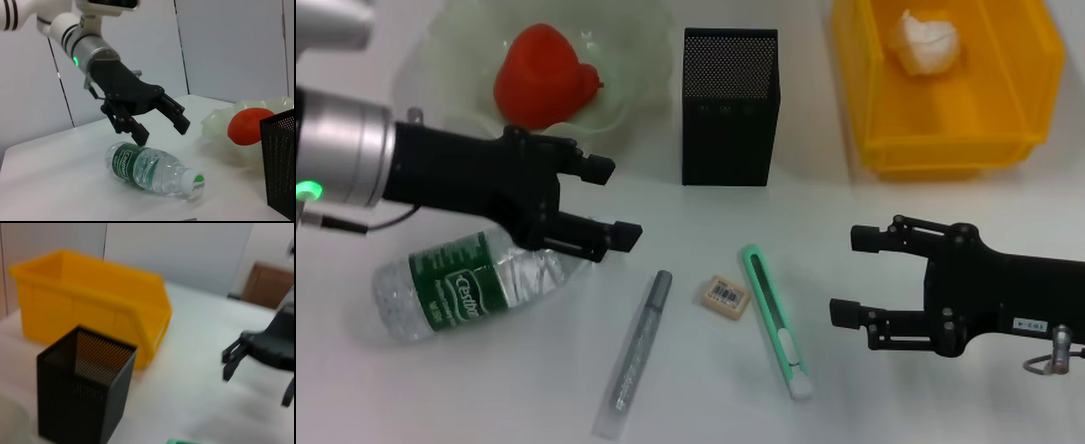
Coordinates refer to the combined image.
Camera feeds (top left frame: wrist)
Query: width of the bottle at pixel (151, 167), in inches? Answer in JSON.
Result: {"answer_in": 2.4}
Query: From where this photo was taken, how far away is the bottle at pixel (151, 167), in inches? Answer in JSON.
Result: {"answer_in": 15.4}
